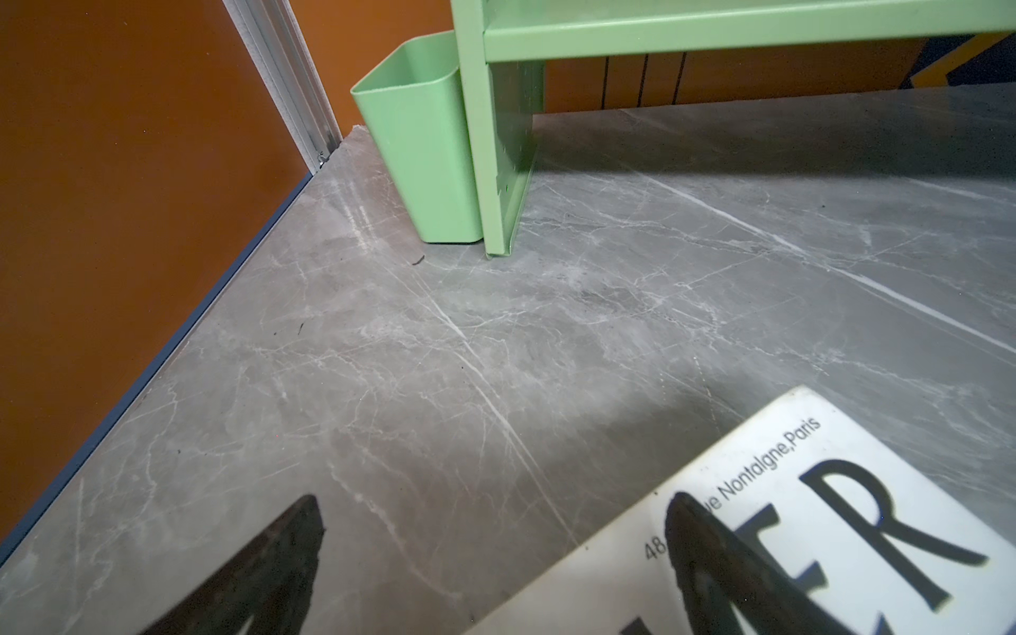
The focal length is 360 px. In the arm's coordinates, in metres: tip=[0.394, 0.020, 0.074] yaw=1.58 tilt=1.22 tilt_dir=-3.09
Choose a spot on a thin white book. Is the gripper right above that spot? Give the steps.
Thin white book: at (905, 567)
Spot straight below the gripper: (508, 565)
Offset right in the picture ≈ 0.103 m
Offset up in the picture ≈ -0.010 m
Picture right, in the arm's axes = (cos(yaw), sin(yaw)) = (cos(1.58), sin(1.58)) = (-0.009, 1.000)
Picture up, in the arm's axes = (-sin(yaw), cos(yaw)) = (-1.000, -0.009)
Move = offset right × picture right + offset up × picture up = 0.103 × (-0.009, 1.000) + (-0.010) × (-1.000, -0.009) = (0.009, 0.103) m
Goal = tip + move = (0.394, 0.020) + (0.009, 0.103) = (0.403, 0.123) m
Length of the move = √(0.009² + 0.103²) = 0.103 m
Lined up (within 0.02 m)? 0.103 ≥ 0.02, so no
